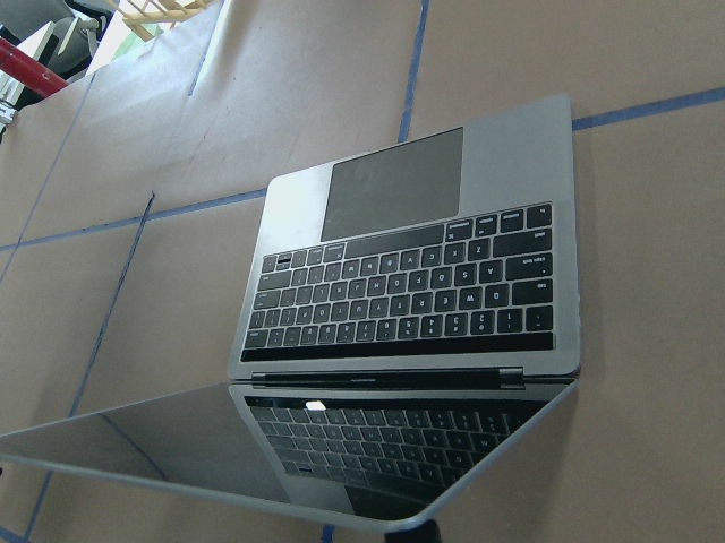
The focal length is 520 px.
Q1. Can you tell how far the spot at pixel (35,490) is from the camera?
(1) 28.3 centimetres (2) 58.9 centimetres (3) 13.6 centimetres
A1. 2

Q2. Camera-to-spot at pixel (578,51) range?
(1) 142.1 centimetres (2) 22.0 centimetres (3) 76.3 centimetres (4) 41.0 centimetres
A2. 4

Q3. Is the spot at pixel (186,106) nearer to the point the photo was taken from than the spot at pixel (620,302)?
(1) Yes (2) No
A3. 2

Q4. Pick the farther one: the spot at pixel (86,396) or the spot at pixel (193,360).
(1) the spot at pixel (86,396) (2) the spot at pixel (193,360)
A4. 1

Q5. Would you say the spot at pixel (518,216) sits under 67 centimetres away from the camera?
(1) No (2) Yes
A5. 2

